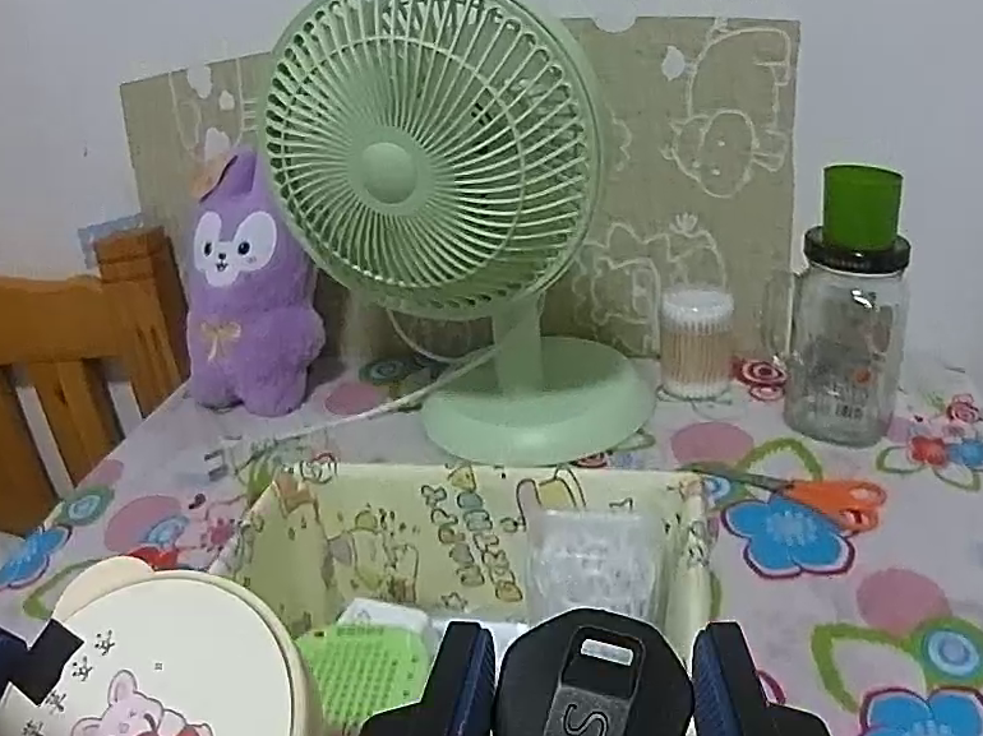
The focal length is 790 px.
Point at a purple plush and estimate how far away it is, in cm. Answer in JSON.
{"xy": [248, 285], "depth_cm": 56.9}
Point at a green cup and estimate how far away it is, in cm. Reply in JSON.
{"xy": [862, 209], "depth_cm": 45.3}
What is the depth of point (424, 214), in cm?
40.5
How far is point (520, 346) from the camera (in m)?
0.553
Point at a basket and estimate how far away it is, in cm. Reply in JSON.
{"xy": [395, 527], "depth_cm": 36.0}
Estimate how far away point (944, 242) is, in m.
0.590
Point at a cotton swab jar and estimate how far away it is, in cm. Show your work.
Location: (697, 342)
Endpoints: (696, 287), (696, 399)
Apparent span = 399 − 287 = 112 px
Actual span ≈ 8.6 cm
Distance from the camera = focal length × actual span / apparent span = 790 × 8.6 / 112 = 60.7 cm
